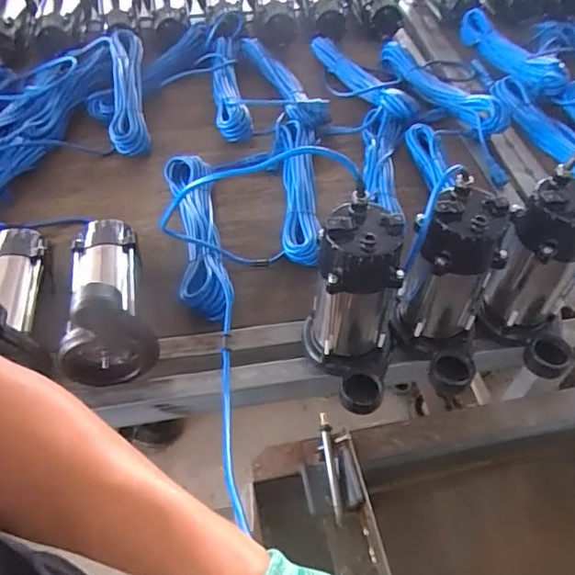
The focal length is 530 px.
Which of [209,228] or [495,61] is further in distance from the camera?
[495,61]

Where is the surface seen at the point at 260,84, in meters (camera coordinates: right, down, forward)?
(-0.056, -0.420, 1.093)

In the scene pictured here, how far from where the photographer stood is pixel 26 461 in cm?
31.6

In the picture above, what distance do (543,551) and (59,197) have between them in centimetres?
101.1

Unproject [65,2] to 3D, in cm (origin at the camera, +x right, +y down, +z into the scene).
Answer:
(-54.4, -69.9, 129.8)

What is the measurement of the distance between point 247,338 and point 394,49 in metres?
0.743

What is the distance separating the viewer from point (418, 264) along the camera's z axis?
0.665 meters

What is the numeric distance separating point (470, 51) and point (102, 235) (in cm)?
93.5

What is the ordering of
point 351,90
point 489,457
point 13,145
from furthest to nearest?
point 351,90 > point 13,145 > point 489,457

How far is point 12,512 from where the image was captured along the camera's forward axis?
32.8cm

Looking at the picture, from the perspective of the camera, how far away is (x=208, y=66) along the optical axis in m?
1.092

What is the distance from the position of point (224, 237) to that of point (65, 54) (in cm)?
58.2

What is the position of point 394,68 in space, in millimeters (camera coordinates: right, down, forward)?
(227, -464, 1122)

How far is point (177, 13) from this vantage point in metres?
1.181

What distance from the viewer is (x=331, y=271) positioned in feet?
1.899

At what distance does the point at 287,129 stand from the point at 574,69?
2.241 ft

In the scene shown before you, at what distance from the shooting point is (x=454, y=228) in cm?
58.6

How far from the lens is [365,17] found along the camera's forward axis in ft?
4.042

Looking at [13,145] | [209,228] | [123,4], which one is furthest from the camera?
[123,4]

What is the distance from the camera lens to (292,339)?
2.458ft

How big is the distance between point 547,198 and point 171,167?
1.991 feet

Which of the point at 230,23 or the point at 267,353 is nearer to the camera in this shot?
the point at 267,353

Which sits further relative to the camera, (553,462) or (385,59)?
(385,59)
